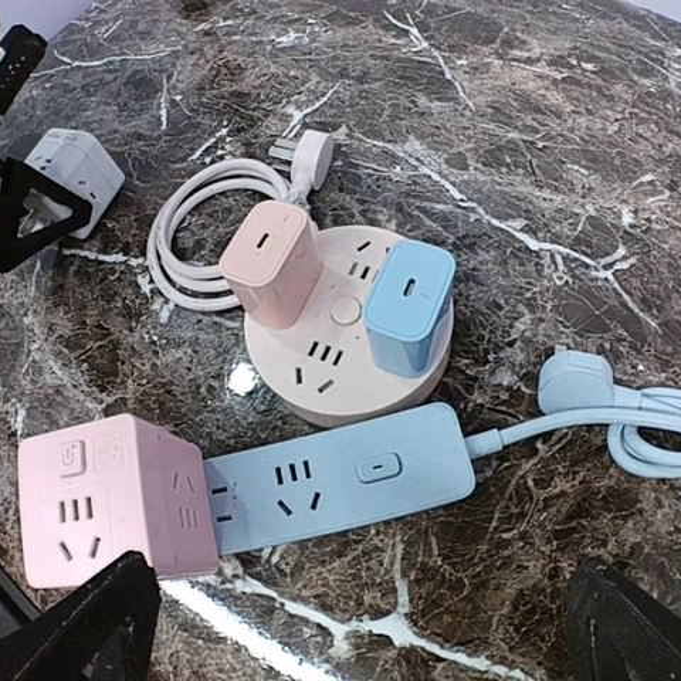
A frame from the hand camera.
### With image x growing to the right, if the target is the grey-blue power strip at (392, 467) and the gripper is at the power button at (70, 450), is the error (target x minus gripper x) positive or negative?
positive

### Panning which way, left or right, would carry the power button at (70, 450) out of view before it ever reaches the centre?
right

